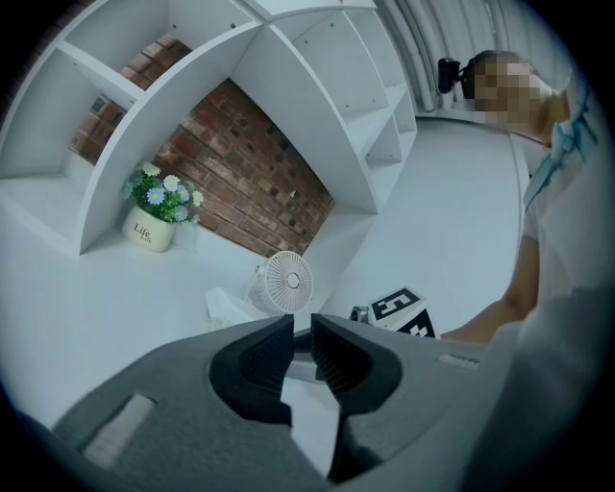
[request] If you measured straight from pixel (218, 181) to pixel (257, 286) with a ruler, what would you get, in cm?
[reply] About 39.0 centimeters.
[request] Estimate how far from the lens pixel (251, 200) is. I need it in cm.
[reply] About 54.0 centimeters.
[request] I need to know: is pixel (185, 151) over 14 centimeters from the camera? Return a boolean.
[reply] True
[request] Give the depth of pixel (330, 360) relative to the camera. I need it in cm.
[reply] About 8.1 centimeters.
